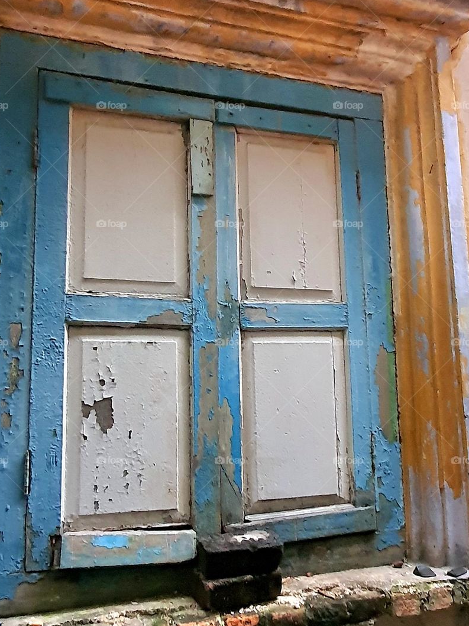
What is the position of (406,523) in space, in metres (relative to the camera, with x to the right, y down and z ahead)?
(0.59, 0.72, 1.90)

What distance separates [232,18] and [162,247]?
780mm

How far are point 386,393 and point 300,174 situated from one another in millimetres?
826

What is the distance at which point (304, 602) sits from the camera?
5.03 feet

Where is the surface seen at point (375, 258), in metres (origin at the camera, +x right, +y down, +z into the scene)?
(0.51, -0.20, 1.99)

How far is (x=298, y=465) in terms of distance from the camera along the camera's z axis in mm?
1779

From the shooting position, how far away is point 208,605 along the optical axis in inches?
57.4

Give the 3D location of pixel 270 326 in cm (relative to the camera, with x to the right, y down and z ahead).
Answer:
(12, 4, 181)

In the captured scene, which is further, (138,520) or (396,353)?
(396,353)

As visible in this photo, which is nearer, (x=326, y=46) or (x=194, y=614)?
(x=194, y=614)

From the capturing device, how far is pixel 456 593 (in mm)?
1677

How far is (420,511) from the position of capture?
1.90 metres

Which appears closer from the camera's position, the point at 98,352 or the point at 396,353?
the point at 98,352

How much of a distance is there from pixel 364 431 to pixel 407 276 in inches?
23.0

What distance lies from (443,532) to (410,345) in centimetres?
63

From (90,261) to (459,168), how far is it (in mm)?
1330

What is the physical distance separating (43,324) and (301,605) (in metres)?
1.06

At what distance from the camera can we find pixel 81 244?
1.64m

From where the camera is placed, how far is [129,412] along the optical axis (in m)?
1.62

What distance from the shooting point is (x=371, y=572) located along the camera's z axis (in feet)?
5.87

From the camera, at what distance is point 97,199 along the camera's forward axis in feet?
5.47
